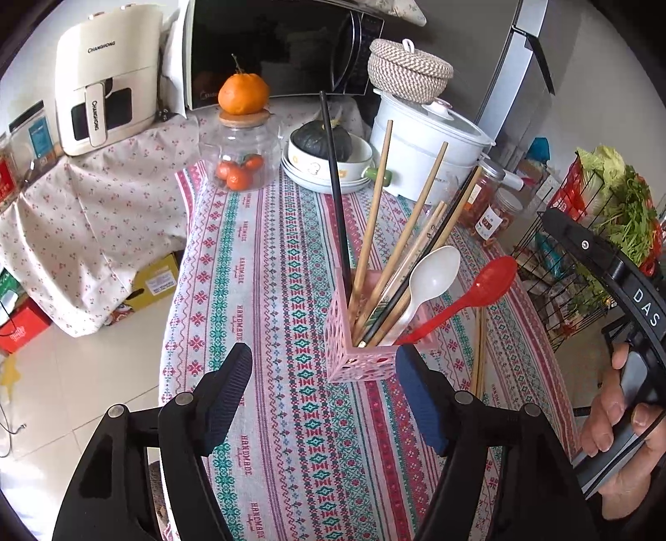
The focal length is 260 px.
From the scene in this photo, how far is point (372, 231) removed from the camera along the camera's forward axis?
197mm

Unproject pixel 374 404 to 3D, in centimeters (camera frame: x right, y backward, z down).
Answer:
(5.1, -24.4, 13.1)

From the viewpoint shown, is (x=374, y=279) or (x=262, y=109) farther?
(x=262, y=109)

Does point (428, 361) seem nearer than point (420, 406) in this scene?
No

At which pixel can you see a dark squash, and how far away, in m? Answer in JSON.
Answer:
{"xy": [310, 141], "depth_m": 0.370}

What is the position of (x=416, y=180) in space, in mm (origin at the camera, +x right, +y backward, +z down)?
(166, -423, -184)

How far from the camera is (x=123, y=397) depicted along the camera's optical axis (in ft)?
1.398

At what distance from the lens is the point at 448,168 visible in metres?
0.388

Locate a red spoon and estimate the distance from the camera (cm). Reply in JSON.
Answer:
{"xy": [458, 308], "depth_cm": 16.8}

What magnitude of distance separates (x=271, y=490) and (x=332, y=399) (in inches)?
4.55

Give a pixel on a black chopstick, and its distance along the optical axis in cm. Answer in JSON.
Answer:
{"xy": [335, 187], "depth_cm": 17.2}

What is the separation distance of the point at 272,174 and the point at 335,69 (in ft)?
1.063

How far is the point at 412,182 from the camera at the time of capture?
1.408ft

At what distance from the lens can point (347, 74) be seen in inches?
18.47

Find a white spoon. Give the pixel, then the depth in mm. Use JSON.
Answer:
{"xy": [433, 275], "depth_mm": 193}

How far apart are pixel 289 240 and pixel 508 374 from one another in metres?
0.376

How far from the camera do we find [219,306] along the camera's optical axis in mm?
276

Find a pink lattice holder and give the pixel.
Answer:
[358,358]

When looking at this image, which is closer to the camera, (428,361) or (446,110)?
(428,361)

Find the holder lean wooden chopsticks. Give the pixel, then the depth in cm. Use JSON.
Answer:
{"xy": [375, 208], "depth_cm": 19.1}

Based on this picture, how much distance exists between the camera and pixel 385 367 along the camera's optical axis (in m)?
0.226

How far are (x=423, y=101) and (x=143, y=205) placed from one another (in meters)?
0.634

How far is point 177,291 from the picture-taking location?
282 mm
